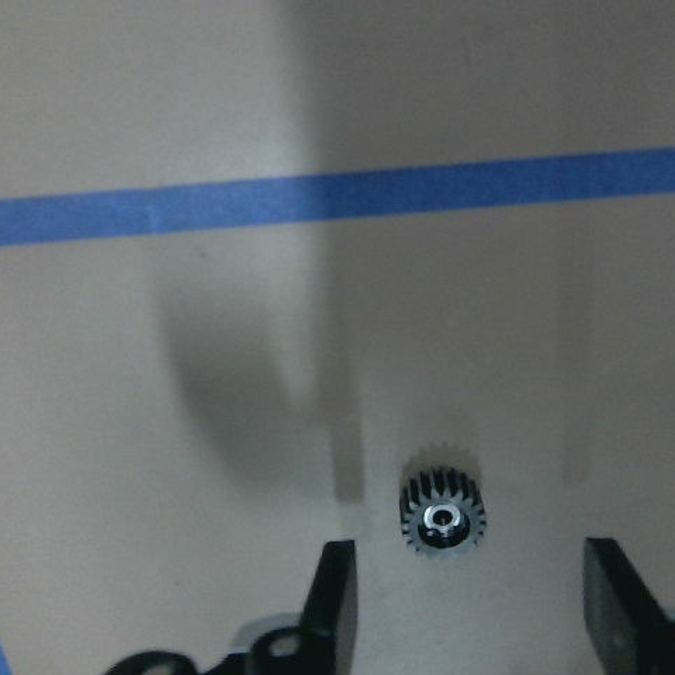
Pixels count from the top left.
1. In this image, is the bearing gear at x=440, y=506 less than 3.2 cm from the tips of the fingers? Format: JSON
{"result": true}
